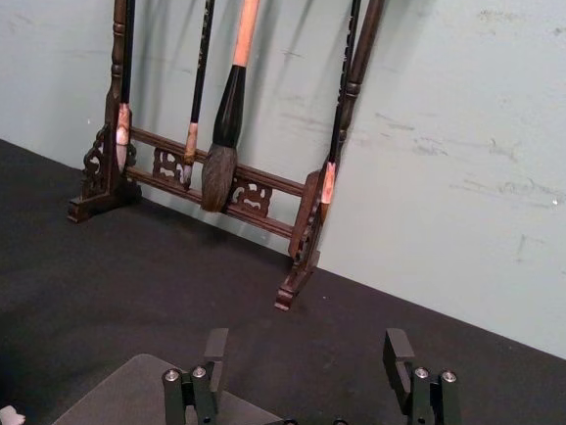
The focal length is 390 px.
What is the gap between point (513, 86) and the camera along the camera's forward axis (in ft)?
1.05

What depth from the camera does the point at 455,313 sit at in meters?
0.39

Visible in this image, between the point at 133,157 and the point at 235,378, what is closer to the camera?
the point at 235,378

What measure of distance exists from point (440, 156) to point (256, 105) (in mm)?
197

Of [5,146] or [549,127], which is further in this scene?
[5,146]

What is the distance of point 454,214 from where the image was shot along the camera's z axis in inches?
14.45

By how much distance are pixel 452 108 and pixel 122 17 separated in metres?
0.32

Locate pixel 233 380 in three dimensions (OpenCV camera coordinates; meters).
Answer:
(-0.034, 0.118, 0.267)

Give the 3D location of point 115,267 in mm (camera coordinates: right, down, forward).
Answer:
(-157, 52, 362)

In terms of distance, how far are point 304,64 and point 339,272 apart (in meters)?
0.23

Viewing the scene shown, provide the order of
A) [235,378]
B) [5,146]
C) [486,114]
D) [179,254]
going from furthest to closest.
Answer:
[5,146] > [179,254] > [486,114] > [235,378]

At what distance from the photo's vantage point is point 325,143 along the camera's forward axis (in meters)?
0.40

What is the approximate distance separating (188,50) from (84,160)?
0.17 meters

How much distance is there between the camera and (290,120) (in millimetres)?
409

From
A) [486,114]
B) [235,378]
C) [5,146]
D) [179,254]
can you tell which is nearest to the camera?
[235,378]

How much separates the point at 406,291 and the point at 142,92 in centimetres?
39.0

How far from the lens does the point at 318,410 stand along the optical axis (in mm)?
258

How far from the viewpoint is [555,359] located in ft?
1.18

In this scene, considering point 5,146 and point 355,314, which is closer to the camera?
point 355,314

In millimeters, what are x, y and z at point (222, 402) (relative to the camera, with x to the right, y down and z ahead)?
(-39, 123, 247)

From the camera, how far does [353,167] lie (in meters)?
0.40

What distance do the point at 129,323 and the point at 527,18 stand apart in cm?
39.5

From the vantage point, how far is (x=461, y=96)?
337 mm
